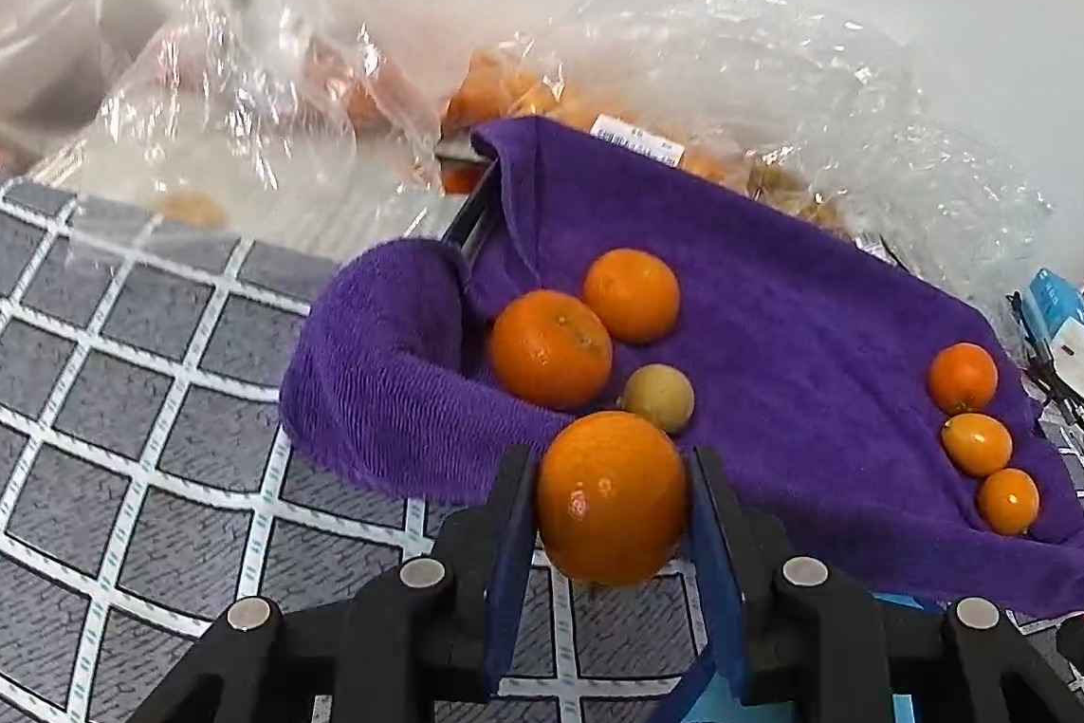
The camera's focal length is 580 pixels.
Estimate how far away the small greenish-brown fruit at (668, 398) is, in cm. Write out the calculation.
Real span ≈ 2.5 cm
Opposite edges: (629, 378), (693, 412)
Apparent span = √((693 − 629)² + (412 − 378)²) = 72 px
Distance from the camera = focal length × real span ÷ apparent span = 580 × 2.5 ÷ 72 = 20.1 cm
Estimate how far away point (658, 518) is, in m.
0.102
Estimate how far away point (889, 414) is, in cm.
26.7
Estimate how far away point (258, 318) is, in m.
0.175
